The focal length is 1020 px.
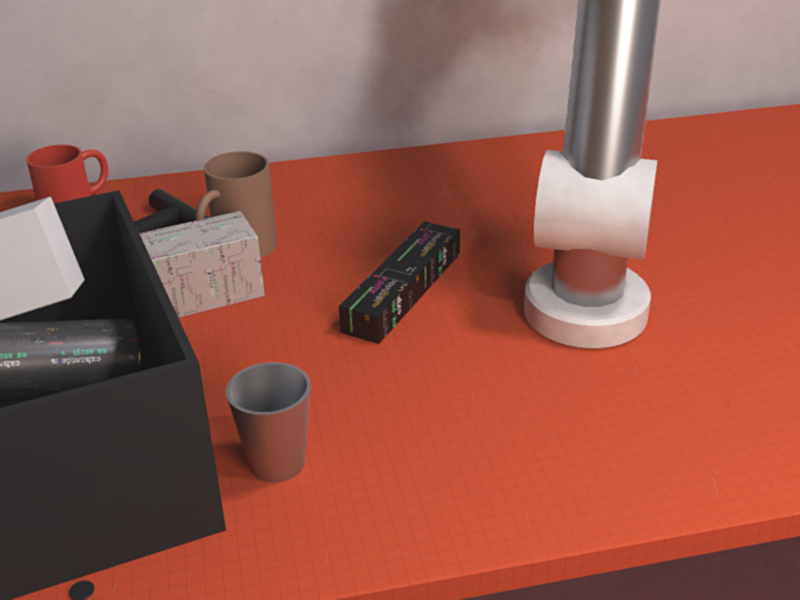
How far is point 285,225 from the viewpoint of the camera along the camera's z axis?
4.086 ft

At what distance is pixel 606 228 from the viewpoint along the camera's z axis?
95.3 cm

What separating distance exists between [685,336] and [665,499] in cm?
24.1

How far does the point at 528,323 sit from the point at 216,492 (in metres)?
0.402

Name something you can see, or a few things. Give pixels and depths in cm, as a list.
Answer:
- mug [64, 175]: 121.7 cm
- box [399, 282]: 106.6 cm

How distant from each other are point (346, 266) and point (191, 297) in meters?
0.185

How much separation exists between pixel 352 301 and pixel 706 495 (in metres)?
0.394

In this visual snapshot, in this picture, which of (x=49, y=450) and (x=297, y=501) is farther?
(x=297, y=501)

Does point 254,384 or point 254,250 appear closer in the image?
point 254,384

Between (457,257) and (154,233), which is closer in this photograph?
(154,233)

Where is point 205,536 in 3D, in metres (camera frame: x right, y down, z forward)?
(-0.156, 0.190, 0.817)

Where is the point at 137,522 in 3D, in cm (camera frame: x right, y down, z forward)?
(-20.2, 17.1, 78.0)

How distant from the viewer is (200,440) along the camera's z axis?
0.765m

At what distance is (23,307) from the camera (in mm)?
834

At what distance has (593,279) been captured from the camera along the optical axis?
1.001 meters

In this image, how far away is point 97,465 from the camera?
738 mm

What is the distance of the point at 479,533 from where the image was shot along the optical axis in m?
0.814

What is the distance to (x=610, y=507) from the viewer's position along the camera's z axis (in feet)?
2.740
